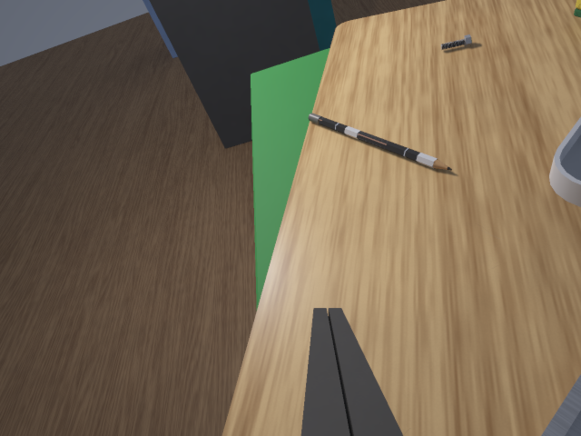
what depth is the spot at <115, 204> at
198.4 centimetres.
How much distance lies between the pencil at <379, 142> and the spot at <456, 302>, point to point?
14.4 centimetres.
What's the depth to the spot at <171, 421>?
115.4 centimetres.
Give me the range from the camera to the pencil at <379, 142>.
31.0 centimetres.
What's the distance from my viewpoint to the spot at <518, 100>?
30.6 centimetres.
